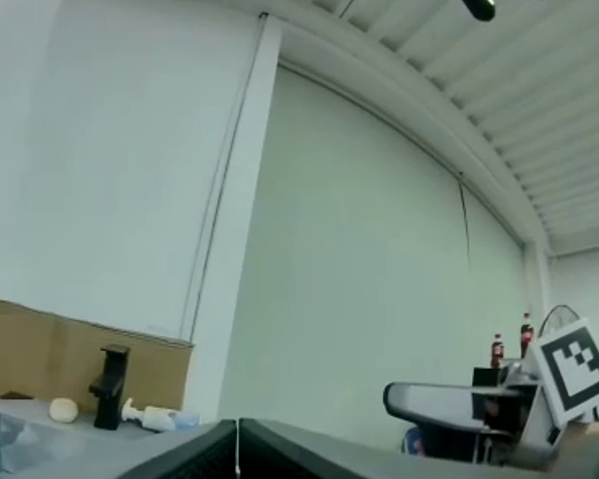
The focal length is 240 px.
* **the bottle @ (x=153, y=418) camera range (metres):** 0.330
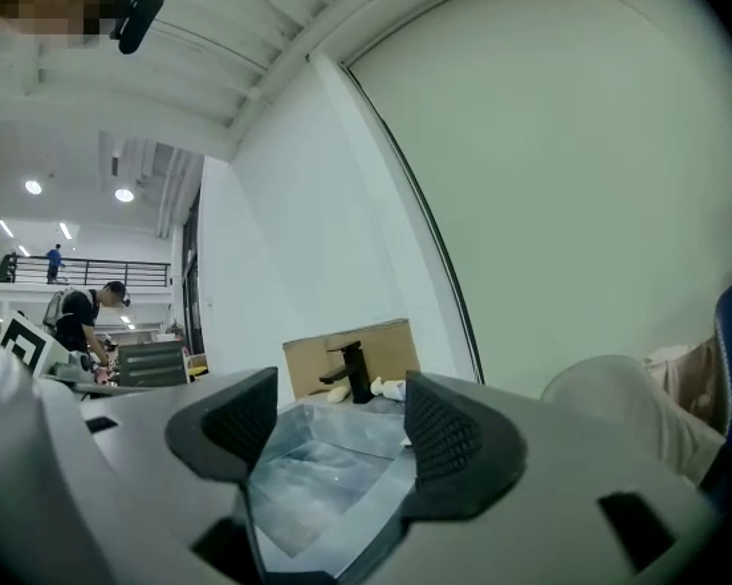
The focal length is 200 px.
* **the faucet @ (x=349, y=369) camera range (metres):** 0.513
